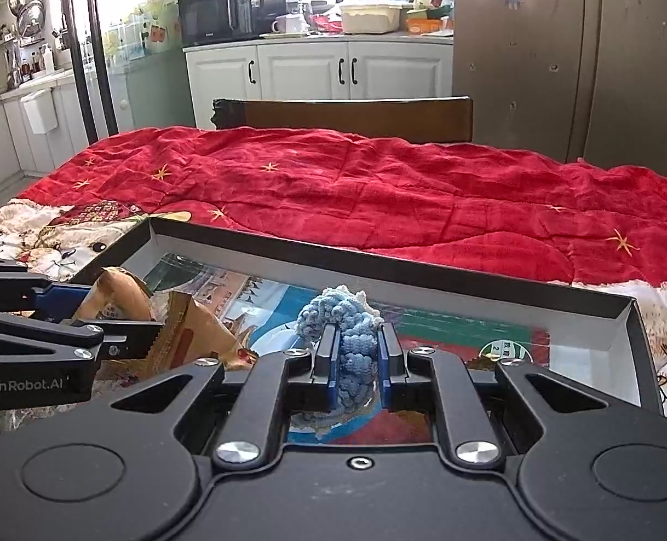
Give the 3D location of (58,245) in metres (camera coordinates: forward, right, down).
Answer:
(0.338, -0.273, -0.018)

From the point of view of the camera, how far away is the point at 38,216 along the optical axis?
15.11 inches

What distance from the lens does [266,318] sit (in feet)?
0.78

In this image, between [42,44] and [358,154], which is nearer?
[358,154]

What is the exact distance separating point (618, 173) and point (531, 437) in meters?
0.44

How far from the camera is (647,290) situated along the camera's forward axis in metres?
0.22

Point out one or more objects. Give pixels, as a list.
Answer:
- ring (354,328)

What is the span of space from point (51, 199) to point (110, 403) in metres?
0.49

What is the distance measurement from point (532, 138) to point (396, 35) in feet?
2.57

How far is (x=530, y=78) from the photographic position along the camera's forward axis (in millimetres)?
1017

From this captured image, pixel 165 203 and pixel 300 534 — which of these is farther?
pixel 165 203

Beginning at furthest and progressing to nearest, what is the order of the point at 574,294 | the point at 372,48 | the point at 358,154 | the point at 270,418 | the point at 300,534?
the point at 372,48, the point at 358,154, the point at 574,294, the point at 270,418, the point at 300,534

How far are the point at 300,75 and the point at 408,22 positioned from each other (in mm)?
533

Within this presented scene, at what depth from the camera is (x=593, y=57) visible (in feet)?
2.94

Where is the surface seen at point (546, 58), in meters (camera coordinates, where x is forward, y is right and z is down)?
(0.960, 0.623, -0.615)

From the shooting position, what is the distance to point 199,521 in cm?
4.4

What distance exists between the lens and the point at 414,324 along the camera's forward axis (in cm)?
22.2

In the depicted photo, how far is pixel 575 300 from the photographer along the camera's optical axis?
0.19 metres
